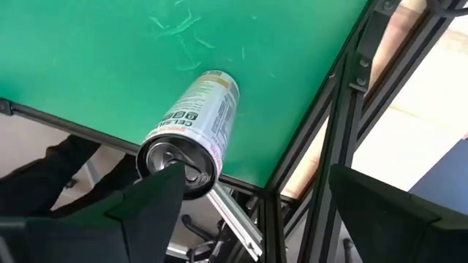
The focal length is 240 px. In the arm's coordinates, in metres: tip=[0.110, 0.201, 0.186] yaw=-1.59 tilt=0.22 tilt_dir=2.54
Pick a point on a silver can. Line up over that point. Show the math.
Silver can: pixel (191, 131)
Going straight down, the gripper lands at: (266, 64)
Gap right in the image ≈ -0.045 m
Gap up in the image ≈ -0.007 m
Image right, in the arm's axes = (cos(yaw), sin(yaw)) = (cos(-1.59), sin(-1.59)) = (-0.019, -1.000)
Image up, in the arm's axes = (-sin(yaw), cos(yaw)) = (1.000, -0.019)
Move = gap right × image right + gap up × image up = -0.045 × (-0.019, -1.000) + (-0.007) × (1.000, -0.019) = (-0.006, 0.045) m
New position = tip + move = (0.110, 0.201) + (-0.006, 0.045) = (0.104, 0.246) m
Length of the move = √((-0.006)² + 0.045²) = 0.045 m
Lined up before moving (within 0.02 m)? 0.045 ≥ 0.02, so no
